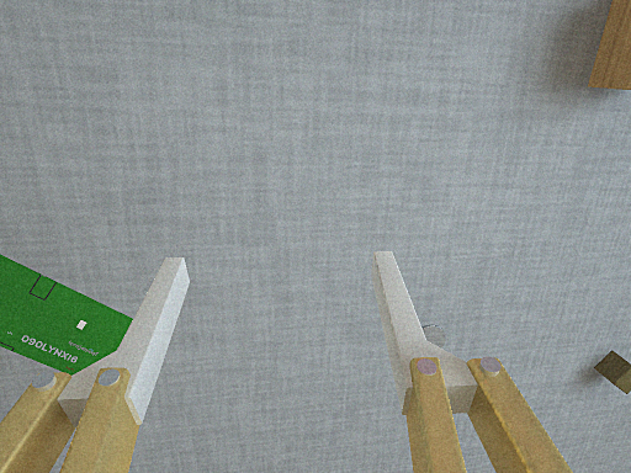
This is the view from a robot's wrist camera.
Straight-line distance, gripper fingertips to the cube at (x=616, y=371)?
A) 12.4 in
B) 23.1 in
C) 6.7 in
A)
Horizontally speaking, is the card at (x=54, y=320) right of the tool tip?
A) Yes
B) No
B)
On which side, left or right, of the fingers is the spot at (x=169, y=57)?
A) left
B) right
A)
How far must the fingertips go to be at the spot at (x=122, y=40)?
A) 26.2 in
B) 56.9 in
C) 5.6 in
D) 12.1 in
C)
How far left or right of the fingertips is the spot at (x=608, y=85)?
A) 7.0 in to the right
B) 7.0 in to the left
A)
